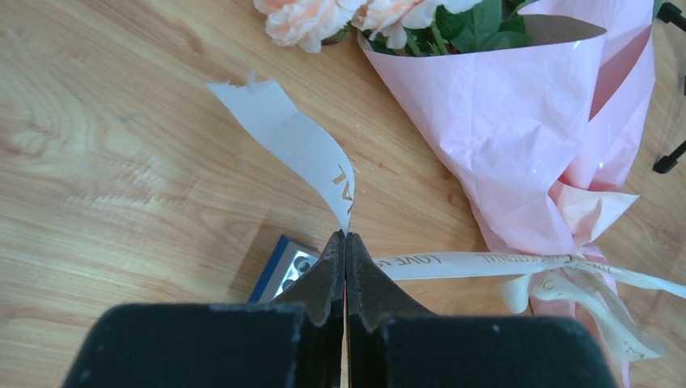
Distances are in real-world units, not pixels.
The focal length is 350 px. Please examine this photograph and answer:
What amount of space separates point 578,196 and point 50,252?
348 mm

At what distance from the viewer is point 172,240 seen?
0.713 ft

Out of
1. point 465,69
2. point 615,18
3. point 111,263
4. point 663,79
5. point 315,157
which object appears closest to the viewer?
point 315,157

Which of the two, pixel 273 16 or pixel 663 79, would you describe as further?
pixel 663 79

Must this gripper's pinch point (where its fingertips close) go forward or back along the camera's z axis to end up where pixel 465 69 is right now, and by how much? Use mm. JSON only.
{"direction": "forward", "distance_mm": 34}

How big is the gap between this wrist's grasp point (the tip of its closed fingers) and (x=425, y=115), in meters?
0.101

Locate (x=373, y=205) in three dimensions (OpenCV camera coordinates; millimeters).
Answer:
(19, 7, 274)

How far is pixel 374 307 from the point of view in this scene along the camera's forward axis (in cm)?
7.4

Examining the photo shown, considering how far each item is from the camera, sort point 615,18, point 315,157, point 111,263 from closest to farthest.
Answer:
point 315,157 → point 111,263 → point 615,18

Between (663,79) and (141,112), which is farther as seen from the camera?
(663,79)

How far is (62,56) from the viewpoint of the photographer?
0.595ft

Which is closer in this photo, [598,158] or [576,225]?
[598,158]

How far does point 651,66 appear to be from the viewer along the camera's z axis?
0.253 m

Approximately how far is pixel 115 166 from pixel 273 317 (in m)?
0.210

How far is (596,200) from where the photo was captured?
0.872 ft

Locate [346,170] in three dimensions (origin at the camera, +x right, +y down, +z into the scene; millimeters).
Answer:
(-1, -11, 145)

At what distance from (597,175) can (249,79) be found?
10.85 inches

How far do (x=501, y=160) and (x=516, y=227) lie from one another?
6.5 cm

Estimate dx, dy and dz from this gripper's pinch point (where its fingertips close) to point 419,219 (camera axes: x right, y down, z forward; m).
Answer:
(0.060, 0.001, 0.146)

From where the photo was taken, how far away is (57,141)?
7.31 inches

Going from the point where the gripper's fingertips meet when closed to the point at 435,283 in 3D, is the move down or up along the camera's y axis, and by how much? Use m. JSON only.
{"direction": "down", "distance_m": 0.060}

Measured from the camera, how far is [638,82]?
25.1cm

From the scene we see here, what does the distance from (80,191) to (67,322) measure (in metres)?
0.077

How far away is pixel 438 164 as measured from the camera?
29.5 centimetres

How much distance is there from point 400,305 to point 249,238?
0.591 feet

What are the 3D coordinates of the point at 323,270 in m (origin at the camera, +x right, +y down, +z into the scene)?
(-0.007, 0.021, 0.099)

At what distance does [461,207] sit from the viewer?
31.2 cm
